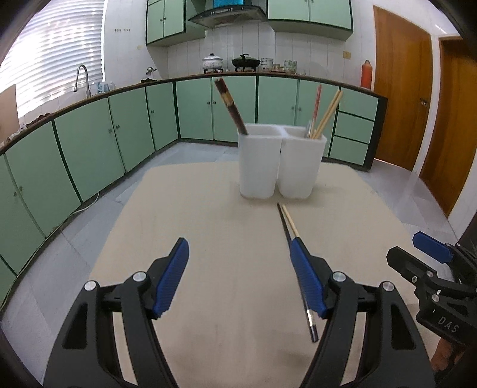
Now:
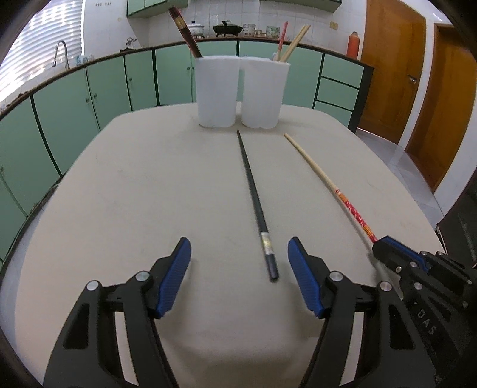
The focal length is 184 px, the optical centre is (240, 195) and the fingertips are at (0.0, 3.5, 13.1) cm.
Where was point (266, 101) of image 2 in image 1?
[304, 174]
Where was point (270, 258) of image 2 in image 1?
[314, 328]
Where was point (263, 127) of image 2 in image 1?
[299, 197]
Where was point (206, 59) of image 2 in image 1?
[251, 137]
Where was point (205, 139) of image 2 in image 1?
[248, 212]
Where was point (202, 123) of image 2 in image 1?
[244, 194]
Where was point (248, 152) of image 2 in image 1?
[291, 230]
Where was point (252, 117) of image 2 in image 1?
[290, 188]
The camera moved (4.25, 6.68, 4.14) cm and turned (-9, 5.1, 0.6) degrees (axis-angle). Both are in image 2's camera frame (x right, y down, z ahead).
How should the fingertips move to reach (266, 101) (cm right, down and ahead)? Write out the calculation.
Same point in image 1: (304, 174)
Lens distortion: too large to triangulate
Estimated depth ≈ 26.7 cm
Right of the camera ≈ 4.3 cm
Down from the camera ≈ -15.2 cm
From the fingertips = (right, down, depth) − fingertips = (4.3, -15.2, 26.7) − (0.0, 3.5, 13.1) = (4.3, -18.7, 13.6) cm
Between the fingers? no
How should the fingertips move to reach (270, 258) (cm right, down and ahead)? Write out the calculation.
Same point in image 1: (314, 328)
Lens distortion: too large to triangulate
Estimated depth ≈ 13.0 cm
Right of the camera ≈ 2.3 cm
Down from the camera ≈ 4.7 cm
From the fingertips = (right, down, depth) − fingertips = (2.3, 4.7, 13.0) − (0.0, 3.5, 13.1) = (2.3, 1.2, -0.1) cm
Between the fingers? maybe
